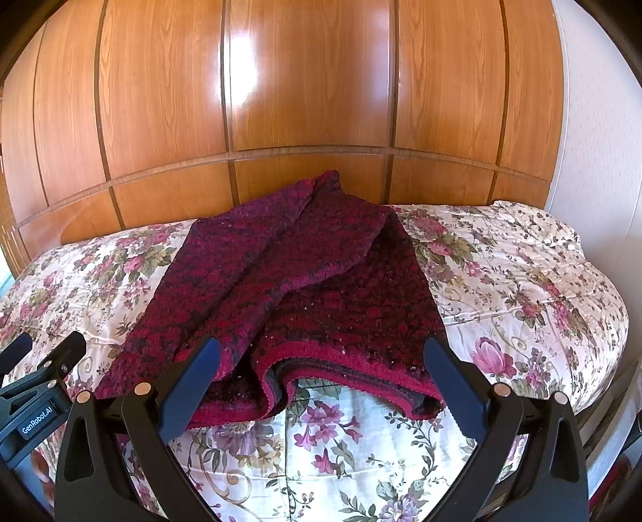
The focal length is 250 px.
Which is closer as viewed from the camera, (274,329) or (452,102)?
(274,329)

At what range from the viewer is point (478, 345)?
0.813 feet

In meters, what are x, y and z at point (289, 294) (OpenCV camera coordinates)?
(-0.029, 0.025, 0.240)

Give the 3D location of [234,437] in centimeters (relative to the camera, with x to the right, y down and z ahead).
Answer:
(-7.6, 15.3, 17.6)

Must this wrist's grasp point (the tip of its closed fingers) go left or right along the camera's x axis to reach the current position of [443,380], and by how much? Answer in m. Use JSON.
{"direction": "right", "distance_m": 0.050}

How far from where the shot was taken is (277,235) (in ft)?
1.186

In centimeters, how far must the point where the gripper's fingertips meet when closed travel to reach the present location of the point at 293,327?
5.2

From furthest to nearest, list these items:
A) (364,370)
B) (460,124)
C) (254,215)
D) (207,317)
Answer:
(460,124)
(254,215)
(207,317)
(364,370)

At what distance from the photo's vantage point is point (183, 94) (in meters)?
0.400

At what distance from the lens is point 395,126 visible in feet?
1.673

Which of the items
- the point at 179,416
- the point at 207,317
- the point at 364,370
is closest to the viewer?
the point at 179,416

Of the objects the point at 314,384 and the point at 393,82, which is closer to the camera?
the point at 314,384

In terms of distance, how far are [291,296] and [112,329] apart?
29.5 cm

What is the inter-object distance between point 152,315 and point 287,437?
0.689 feet

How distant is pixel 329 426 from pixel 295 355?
0.091 m

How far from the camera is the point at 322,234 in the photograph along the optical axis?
0.380 meters

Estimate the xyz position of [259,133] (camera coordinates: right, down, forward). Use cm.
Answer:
(-13.6, -31.3, 49.4)

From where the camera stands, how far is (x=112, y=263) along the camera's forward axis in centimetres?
39.4

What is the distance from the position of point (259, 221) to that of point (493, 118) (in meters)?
0.716

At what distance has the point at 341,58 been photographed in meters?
0.399

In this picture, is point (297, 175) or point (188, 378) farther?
point (297, 175)

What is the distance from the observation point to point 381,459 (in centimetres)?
16.2

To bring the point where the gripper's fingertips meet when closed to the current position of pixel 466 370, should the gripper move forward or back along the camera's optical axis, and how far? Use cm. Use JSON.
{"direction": "back", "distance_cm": 5.5}

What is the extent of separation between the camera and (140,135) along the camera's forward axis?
433 millimetres

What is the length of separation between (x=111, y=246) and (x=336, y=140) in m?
0.608

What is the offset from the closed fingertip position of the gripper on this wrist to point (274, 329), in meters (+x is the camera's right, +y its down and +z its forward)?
(-0.034, 0.009, 0.051)

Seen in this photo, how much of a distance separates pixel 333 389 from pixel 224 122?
0.567 metres
